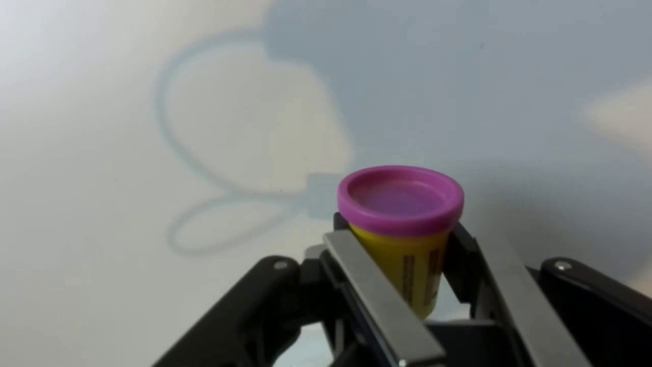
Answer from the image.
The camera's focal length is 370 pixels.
[INFO] farther item, the magenta lid at pixel (401, 202) vs the spot at (42, 20): the spot at (42, 20)
[INFO] the spot at (384, 156) depth: 21 cm
[INFO] lens-to-spot at (283, 48) distance: 20 cm
